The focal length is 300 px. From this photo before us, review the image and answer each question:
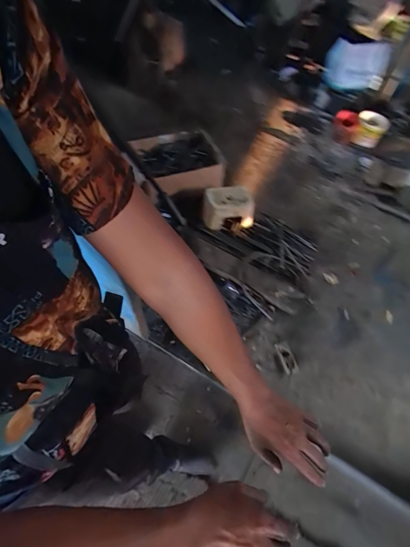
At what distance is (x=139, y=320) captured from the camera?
3.824ft

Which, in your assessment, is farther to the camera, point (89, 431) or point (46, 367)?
point (89, 431)

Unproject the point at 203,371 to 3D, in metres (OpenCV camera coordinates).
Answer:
(-0.005, 0.445, 1.348)

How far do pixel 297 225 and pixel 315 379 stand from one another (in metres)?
0.86

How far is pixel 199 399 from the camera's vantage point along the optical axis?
1297 mm

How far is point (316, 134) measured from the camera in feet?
6.99

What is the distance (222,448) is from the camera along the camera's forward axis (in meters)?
1.20

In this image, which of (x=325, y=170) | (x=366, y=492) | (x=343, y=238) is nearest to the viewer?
(x=366, y=492)

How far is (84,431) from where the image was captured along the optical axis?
1.556 feet

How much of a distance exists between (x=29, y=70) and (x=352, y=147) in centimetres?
219.0

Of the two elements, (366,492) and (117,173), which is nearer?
(117,173)

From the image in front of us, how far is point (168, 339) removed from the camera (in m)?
1.45

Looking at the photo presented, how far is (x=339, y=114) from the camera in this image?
77.42 inches

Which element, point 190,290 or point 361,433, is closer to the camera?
point 190,290

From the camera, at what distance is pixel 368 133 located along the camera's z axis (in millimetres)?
1900

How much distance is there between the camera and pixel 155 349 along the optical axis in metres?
1.39

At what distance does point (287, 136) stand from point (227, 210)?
983 mm

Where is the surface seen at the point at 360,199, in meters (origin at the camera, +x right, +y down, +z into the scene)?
(0.998, -0.476, 1.912)

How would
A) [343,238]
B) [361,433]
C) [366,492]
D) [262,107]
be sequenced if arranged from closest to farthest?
[366,492], [361,433], [343,238], [262,107]

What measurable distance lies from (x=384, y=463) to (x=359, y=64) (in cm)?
215.4

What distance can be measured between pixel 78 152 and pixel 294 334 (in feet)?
4.74

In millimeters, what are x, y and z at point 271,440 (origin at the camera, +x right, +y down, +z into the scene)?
(95, 238, 425)

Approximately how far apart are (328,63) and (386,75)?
50.4 centimetres
